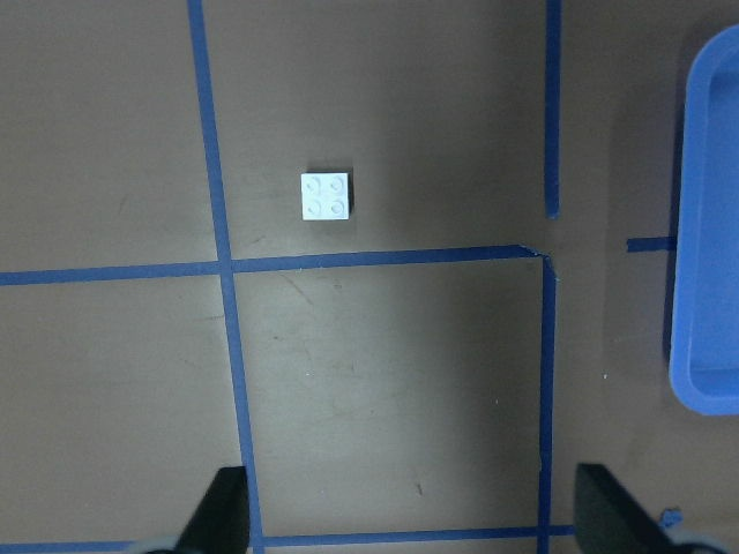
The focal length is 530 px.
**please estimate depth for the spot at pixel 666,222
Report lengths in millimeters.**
Around 384 millimeters.

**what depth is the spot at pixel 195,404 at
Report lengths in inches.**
The spot at pixel 195,404 sits about 16.7 inches away.

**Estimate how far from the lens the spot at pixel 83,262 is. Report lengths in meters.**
The camera is 0.397 meters from the spot at pixel 83,262.

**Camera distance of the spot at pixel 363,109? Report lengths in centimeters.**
Depth: 37.0 centimeters.

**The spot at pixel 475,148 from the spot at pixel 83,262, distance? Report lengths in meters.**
They're about 0.299 meters apart.

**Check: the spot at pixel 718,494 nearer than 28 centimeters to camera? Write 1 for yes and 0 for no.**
0

